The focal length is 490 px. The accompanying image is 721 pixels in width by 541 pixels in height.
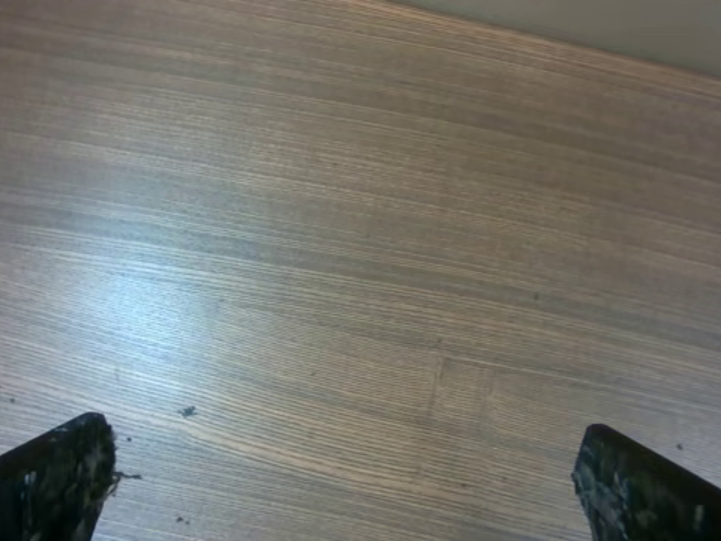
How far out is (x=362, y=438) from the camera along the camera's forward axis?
1.102ft

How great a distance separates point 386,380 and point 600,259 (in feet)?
0.61

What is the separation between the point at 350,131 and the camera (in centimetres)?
39.0

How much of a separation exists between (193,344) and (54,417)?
0.10m

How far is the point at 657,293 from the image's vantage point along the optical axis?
1.205ft

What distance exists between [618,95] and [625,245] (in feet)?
0.43

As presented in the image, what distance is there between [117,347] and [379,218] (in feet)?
0.70

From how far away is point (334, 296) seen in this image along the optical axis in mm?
358

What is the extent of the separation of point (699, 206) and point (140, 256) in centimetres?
43.4

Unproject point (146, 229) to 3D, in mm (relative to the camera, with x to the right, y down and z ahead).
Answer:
(-162, -31, 366)

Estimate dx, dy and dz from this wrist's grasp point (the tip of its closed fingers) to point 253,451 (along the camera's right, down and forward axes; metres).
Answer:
(-0.071, 0.090, 0.236)

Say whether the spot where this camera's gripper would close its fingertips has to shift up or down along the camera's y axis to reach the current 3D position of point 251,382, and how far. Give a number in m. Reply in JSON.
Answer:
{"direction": "down", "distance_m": 0.045}

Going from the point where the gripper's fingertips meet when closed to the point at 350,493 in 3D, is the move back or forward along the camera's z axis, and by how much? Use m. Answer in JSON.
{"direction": "forward", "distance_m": 0.232}

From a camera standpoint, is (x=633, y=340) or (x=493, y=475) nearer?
(x=493, y=475)

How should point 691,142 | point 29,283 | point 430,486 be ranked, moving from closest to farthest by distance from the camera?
1. point 430,486
2. point 29,283
3. point 691,142

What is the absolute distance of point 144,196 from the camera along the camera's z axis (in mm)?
372

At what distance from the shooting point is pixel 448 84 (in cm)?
40.3

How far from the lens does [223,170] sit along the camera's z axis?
37.9cm

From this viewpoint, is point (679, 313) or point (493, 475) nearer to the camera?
point (493, 475)

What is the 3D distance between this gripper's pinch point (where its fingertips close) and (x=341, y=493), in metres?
0.26

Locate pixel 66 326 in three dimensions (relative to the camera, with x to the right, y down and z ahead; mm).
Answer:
(-213, 41, 347)

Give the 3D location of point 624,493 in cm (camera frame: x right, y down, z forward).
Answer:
(4.4, 3.7, 8.1)

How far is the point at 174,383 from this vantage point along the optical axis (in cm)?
34.0

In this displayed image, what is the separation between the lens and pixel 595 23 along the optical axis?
395mm

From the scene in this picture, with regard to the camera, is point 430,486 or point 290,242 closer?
point 430,486

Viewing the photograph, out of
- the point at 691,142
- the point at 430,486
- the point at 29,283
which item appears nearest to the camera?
the point at 430,486

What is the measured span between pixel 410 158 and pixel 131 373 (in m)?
0.26
